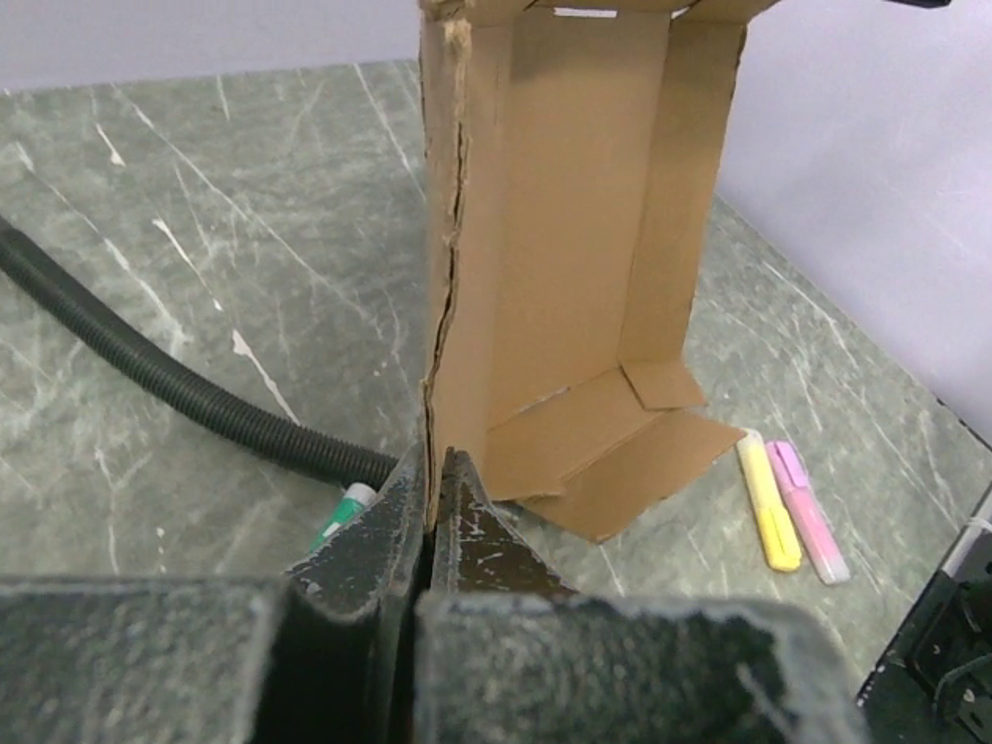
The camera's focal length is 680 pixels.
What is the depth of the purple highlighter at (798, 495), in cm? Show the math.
Physical size ≈ 11.6 cm
Opposite edges: (774, 441), (837, 583)
Size in the image = √((837 − 774)² + (583 − 441)²) = 155 px
Distance from the camera = focal length × physical size ÷ size in the image = 680 × 11.6 ÷ 155 = 50.9 cm
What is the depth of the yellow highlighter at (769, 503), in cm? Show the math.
Physical size ≈ 11.5 cm
Opposite edges: (750, 432), (788, 571)
Size in the image = √((788 − 750)² + (571 − 432)²) = 144 px
Distance from the camera = focal length × physical size ÷ size in the image = 680 × 11.5 ÷ 144 = 54.3 cm
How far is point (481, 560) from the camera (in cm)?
8.6
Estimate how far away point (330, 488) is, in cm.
41.1
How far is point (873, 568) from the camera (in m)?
0.527
